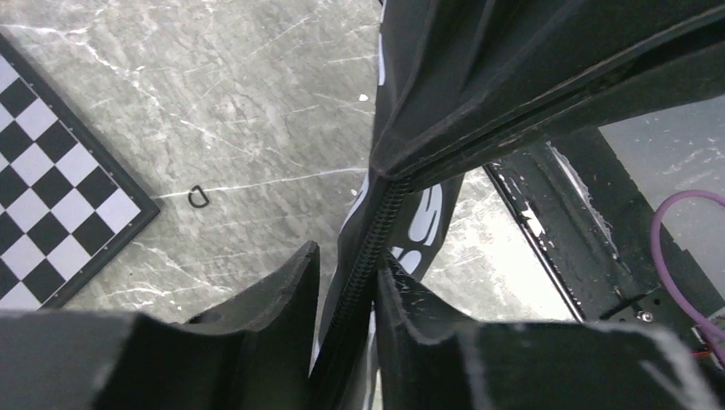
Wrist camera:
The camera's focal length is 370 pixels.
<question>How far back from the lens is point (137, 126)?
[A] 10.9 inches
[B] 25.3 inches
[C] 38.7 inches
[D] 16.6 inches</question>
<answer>[D]</answer>
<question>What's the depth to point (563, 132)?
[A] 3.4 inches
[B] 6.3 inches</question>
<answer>[A]</answer>
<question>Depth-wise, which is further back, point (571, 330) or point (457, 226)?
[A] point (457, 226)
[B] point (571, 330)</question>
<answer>[A]</answer>
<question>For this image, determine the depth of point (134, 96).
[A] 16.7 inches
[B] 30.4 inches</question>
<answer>[A]</answer>
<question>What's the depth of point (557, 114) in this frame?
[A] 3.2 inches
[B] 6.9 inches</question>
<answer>[A]</answer>
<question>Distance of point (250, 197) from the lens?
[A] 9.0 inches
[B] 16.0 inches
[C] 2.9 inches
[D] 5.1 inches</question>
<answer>[B]</answer>
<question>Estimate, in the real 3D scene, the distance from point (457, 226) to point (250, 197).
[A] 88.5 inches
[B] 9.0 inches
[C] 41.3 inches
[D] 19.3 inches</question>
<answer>[B]</answer>
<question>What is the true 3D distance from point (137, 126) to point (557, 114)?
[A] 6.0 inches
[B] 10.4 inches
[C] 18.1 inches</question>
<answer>[C]</answer>
